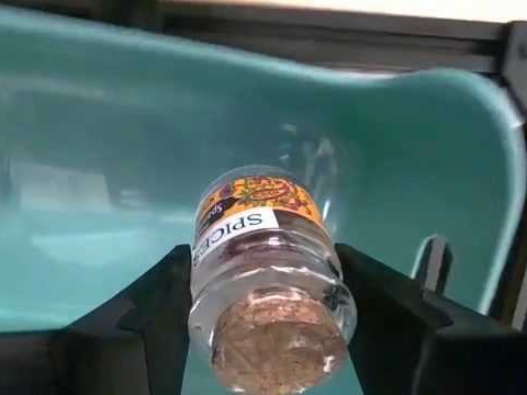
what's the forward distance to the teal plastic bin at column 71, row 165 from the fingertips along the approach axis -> around 5.9 cm
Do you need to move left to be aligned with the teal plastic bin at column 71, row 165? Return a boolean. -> true
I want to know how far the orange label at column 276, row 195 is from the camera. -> around 9.3 cm
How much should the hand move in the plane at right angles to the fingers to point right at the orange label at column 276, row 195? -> right 0.1 cm and up 2.3 cm
